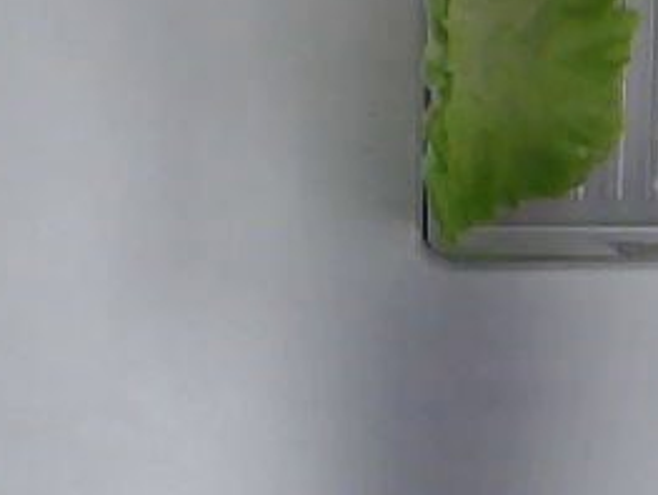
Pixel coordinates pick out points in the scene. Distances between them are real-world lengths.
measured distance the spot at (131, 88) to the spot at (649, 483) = 182 mm
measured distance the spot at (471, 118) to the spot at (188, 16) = 80 mm
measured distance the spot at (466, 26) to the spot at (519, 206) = 51 mm
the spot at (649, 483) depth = 349 mm
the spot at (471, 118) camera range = 328 mm
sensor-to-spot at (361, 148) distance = 339 mm
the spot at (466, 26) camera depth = 329 mm
